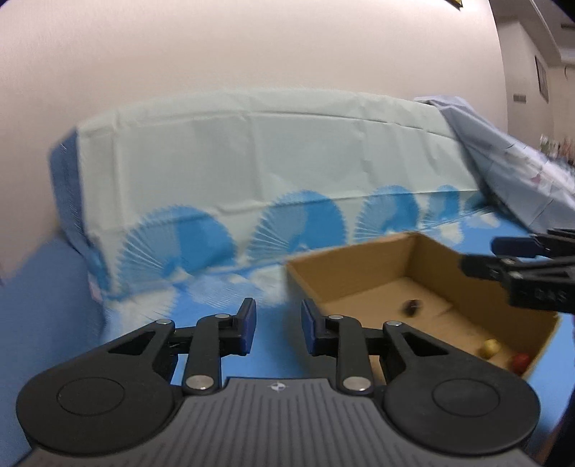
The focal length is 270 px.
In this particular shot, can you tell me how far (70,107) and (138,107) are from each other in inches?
10.97

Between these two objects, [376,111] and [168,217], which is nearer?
[168,217]

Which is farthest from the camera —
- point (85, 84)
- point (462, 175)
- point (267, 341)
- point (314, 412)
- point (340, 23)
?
point (462, 175)

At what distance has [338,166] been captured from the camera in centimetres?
67.1

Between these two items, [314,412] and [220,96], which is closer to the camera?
[314,412]

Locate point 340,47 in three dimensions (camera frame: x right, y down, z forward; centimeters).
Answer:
(20.8, -66.9, 73.0)

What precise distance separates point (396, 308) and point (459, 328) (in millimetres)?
123

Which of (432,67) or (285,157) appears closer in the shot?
(285,157)

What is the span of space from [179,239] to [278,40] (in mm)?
664

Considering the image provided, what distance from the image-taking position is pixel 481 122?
29.60 inches

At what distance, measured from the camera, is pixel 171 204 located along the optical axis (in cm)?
53.0

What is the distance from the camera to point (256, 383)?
6.0cm

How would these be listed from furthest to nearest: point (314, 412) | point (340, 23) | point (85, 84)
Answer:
1. point (340, 23)
2. point (85, 84)
3. point (314, 412)

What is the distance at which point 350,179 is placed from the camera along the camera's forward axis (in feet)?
2.259

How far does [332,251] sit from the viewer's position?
425 mm

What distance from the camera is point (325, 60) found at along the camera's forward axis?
730mm

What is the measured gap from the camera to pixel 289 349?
40.2 centimetres

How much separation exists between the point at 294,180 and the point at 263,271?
22.8cm

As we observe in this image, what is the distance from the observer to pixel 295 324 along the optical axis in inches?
14.83

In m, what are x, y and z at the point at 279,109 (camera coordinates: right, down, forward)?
(-0.002, -0.317, 0.592)

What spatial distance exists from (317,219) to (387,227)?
0.824 ft

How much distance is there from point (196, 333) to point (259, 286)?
48.3 cm

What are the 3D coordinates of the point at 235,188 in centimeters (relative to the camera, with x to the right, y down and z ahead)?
(-10.0, -11.6, 57.9)
